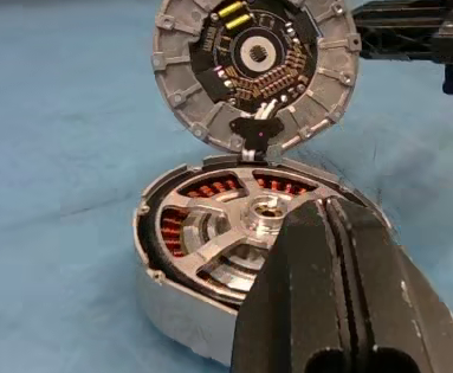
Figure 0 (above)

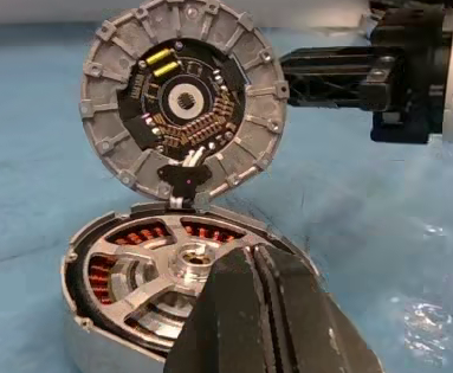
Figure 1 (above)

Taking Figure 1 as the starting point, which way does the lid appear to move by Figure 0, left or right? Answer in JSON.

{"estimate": "right"}

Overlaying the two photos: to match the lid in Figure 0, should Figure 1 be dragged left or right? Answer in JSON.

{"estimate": "right"}

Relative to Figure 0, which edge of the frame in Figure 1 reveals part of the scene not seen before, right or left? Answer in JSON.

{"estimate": "right"}

